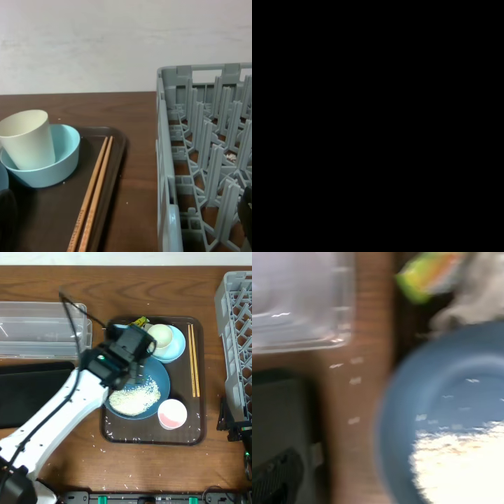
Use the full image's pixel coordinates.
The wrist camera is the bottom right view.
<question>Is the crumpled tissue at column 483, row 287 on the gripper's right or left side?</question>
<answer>Right</answer>
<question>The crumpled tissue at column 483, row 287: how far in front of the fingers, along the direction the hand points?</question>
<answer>Approximately 14.0 centimetres</answer>
